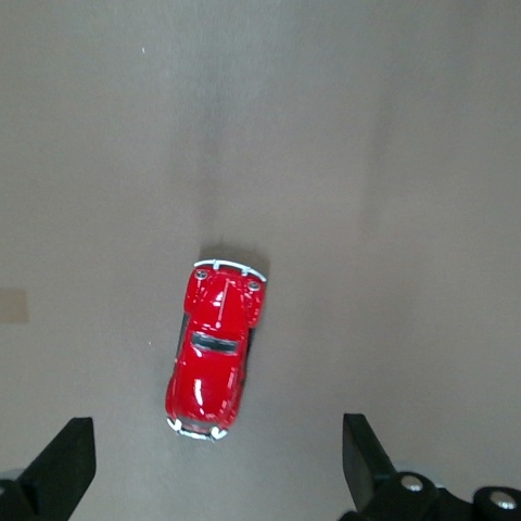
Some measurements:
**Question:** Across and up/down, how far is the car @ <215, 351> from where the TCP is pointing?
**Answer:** 0.8 centimeters left, 0.7 centimeters up

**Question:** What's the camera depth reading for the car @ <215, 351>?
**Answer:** 23.7 centimeters

